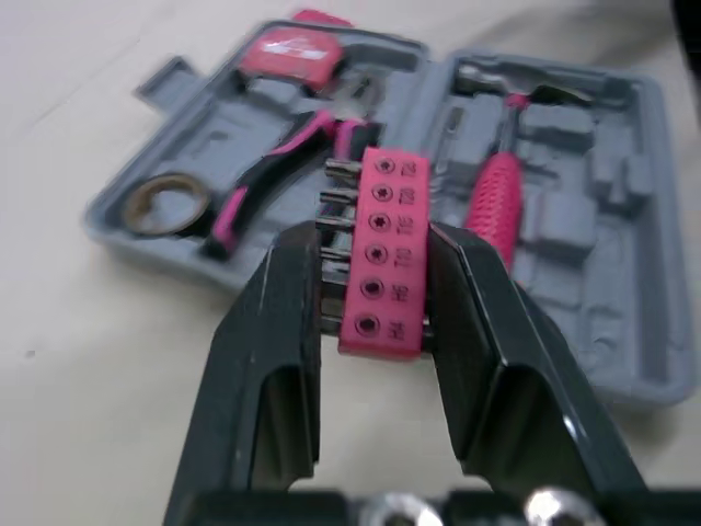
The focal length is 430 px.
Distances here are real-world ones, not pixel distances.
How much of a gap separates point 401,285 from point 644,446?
0.123m

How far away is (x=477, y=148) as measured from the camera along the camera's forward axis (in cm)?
22.8

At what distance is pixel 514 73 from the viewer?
26.1cm

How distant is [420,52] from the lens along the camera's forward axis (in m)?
0.271

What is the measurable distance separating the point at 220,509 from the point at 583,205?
21.3 centimetres

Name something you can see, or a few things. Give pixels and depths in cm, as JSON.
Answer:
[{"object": "pink bit holder", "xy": [377, 253], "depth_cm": 8.8}]

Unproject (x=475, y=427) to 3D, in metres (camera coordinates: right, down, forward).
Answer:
(0.019, 0.025, 0.064)

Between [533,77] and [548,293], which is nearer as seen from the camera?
[548,293]

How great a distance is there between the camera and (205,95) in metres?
0.253

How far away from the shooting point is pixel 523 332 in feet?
0.199

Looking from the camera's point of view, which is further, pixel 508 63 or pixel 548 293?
pixel 508 63

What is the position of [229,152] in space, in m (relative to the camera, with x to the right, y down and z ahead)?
(-0.067, -0.061, 0.234)

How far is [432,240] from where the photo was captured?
85 millimetres

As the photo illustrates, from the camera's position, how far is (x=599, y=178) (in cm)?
22.2

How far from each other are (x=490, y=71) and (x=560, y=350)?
0.825 ft

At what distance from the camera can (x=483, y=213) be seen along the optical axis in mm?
201

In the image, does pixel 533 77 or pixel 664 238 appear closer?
pixel 664 238

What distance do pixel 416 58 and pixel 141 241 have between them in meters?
0.197
